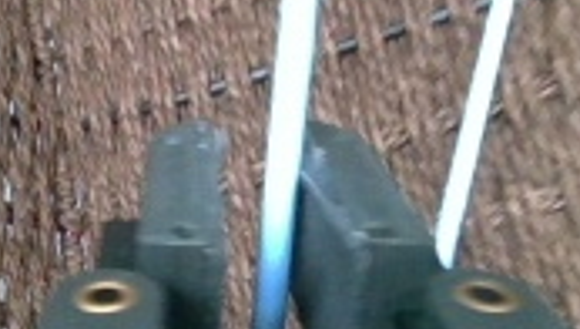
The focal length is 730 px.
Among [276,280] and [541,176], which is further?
[541,176]

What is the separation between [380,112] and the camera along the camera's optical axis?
196 millimetres

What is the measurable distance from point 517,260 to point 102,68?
4.89 inches

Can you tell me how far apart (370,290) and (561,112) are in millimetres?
124

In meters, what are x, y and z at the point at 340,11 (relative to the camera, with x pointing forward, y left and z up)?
(0.202, -0.013, 0.042)

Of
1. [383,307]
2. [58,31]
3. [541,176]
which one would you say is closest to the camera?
[383,307]

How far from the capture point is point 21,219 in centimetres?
18.7

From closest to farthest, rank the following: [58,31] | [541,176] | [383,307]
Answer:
[383,307] → [541,176] → [58,31]

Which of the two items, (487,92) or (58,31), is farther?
(58,31)

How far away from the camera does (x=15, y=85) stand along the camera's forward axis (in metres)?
0.200

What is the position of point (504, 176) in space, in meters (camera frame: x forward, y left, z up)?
(0.187, -0.051, -0.003)

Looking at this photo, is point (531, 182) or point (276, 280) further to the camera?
point (531, 182)

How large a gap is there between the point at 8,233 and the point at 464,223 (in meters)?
0.115

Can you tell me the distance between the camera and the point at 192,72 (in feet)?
0.679

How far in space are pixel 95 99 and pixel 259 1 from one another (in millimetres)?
56

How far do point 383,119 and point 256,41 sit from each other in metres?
0.041

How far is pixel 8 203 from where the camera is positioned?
0.603 feet

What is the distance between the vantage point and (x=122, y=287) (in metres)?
0.072

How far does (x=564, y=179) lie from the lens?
184 millimetres

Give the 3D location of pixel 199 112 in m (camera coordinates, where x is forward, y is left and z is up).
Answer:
(0.205, 0.026, 0.015)

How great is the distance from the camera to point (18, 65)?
204 mm

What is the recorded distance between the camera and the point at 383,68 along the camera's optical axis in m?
0.197

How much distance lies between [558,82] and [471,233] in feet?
0.139
